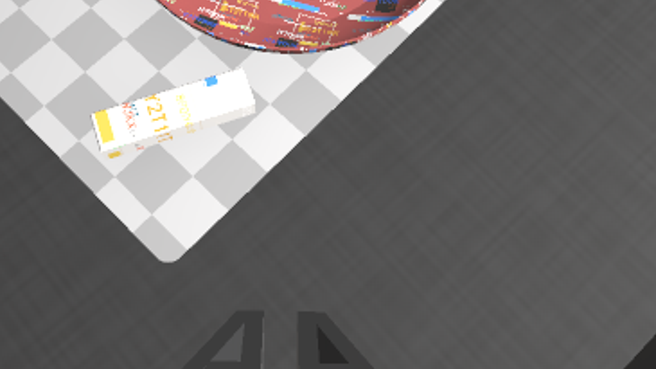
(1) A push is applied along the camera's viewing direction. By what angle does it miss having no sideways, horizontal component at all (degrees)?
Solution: 18°
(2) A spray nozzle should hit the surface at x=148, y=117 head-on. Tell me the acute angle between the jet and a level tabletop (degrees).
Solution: 90°
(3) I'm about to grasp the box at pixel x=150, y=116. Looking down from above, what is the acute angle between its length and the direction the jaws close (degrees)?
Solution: 20°
